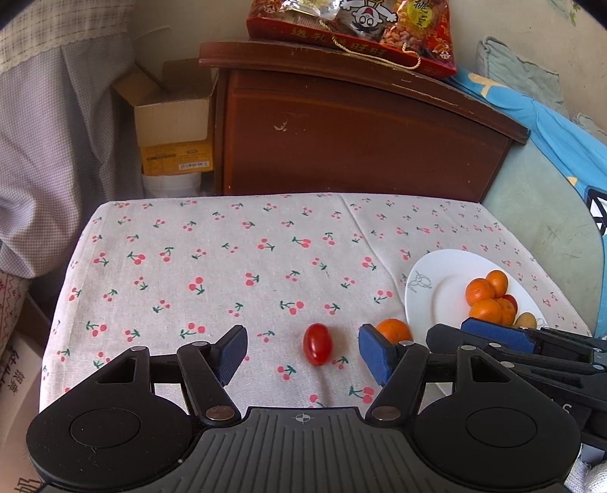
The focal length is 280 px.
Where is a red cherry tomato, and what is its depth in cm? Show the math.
Location: (317, 344)
Edge pixels: (302, 344), (332, 344)
Apparent span = 332 - 302 = 30 px
Actual span ≈ 2.0 cm
Depth = focal length × actual span / apparent span = 280 × 2.0 / 30 = 18.7 cm
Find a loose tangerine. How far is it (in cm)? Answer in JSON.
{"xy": [394, 330], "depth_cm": 19.1}
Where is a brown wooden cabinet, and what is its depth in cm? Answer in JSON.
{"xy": [360, 132], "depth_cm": 31.1}
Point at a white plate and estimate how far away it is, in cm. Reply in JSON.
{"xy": [428, 299], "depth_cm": 23.4}
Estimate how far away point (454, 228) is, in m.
0.34
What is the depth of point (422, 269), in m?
0.25
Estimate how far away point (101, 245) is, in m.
0.22
